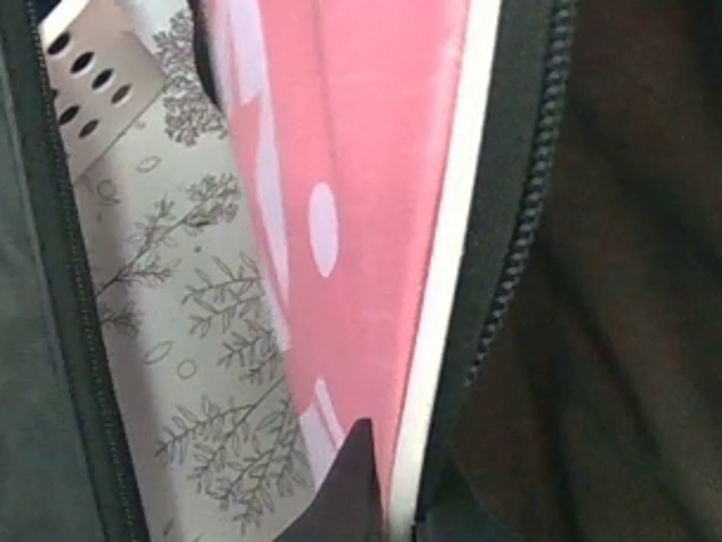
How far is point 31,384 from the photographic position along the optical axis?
26.1 centimetres

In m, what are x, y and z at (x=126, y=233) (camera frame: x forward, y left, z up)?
(0.344, 0.077, 0.012)

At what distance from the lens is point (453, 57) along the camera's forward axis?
0.109m

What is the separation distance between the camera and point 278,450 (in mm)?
325

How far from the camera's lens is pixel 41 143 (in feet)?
0.847

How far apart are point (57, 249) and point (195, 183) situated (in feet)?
0.290

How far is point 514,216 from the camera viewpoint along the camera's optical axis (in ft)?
0.337

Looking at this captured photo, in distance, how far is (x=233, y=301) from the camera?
0.334m

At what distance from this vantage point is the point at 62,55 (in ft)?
0.934

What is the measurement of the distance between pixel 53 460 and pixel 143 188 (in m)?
0.112

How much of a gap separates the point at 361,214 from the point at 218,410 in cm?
21.8

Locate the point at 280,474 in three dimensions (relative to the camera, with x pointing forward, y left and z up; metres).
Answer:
(0.323, 0.025, -0.065)

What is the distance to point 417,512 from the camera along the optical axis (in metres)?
0.105

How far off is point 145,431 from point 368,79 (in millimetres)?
234

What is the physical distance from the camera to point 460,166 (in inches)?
4.13

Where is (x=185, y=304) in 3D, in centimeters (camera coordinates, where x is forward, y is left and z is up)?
(33.7, 5.7, -1.1)
